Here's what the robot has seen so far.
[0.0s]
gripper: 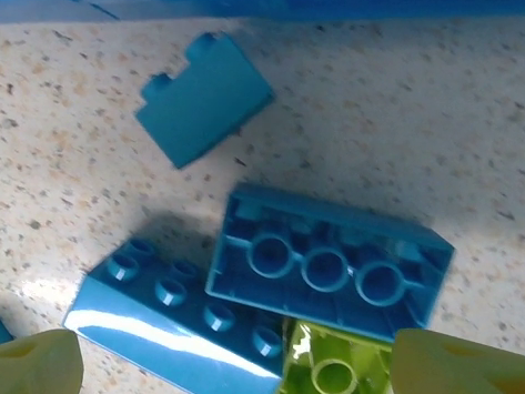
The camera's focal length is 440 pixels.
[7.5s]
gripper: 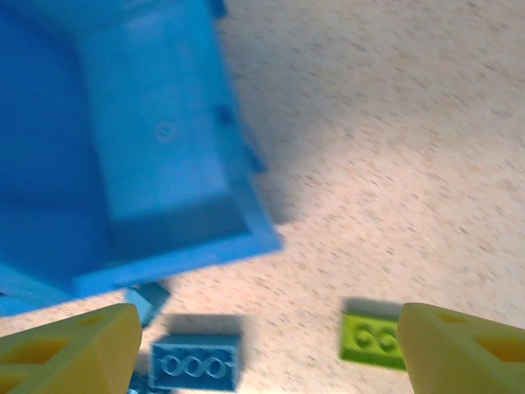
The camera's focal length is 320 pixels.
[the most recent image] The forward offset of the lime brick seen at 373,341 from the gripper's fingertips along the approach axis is 89 millimetres.
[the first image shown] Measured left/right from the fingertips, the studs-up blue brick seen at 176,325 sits 16 millimetres to the left.
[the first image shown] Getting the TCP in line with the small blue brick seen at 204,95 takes 7 millimetres to the left and 45 millimetres up.
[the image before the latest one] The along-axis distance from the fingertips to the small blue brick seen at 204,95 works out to 41 millimetres.
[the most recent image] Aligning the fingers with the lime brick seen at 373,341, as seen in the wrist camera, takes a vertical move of 115 millimetres down.
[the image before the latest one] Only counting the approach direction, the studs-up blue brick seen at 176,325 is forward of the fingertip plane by 25 millimetres.
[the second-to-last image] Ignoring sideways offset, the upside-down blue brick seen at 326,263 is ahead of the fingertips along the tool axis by 38 millimetres.
